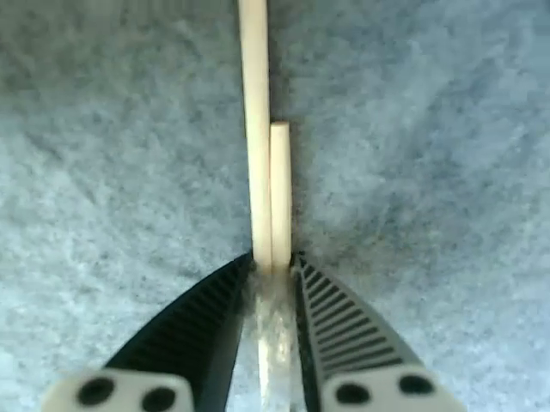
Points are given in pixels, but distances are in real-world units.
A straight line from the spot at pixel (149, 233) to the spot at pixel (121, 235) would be 0.8 centimeters long.
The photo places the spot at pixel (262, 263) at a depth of 11.2 centimeters.
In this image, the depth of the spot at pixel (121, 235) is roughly 10.9 centimeters.
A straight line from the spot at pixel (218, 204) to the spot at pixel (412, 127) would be 5.3 centimeters long.
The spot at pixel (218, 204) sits 10.5 centimeters from the camera.
